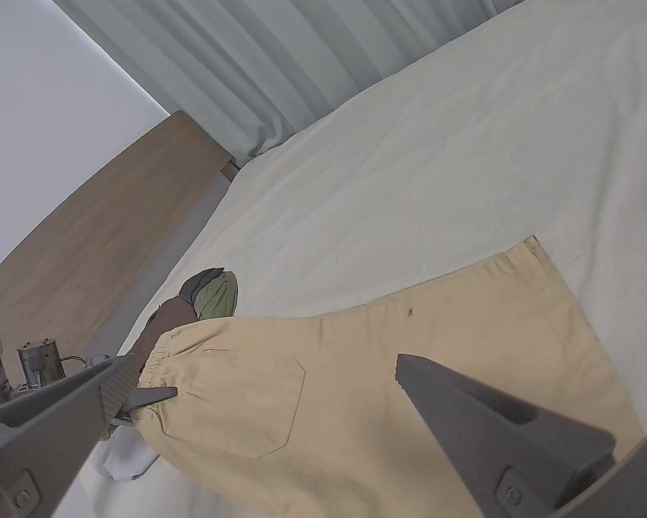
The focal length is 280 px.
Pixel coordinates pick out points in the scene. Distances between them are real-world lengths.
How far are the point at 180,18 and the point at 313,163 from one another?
0.942m

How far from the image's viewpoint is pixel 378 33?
854 mm

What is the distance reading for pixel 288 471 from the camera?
0.226 m

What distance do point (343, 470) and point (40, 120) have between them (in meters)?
1.452

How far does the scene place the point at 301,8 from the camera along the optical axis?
81.7cm

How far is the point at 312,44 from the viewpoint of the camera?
3.027ft

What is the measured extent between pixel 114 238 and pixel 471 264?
3.534ft

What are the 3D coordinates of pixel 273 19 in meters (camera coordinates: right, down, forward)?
(-0.155, -0.914, 0.841)

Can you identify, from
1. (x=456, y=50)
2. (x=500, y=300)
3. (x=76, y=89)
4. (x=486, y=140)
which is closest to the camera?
(x=500, y=300)

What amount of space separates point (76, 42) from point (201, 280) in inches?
58.19

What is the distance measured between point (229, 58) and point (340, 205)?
1002mm

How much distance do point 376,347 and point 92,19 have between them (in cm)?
175.9

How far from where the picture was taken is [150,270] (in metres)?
0.945

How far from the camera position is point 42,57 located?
67.1 cm

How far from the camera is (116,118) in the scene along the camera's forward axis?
38.44 inches

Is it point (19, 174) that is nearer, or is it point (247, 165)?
point (19, 174)

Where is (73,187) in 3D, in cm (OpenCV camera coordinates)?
(-96.3, -25.4, 80.0)

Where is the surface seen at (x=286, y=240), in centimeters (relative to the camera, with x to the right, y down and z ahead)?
(-7.8, -3.8, 59.7)

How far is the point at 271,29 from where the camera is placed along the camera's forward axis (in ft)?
2.849

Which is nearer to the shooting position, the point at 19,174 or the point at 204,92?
the point at 19,174

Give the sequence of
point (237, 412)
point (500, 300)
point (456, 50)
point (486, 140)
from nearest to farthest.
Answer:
point (500, 300), point (237, 412), point (486, 140), point (456, 50)

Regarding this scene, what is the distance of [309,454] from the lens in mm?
237

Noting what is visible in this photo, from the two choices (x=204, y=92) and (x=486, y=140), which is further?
(x=204, y=92)
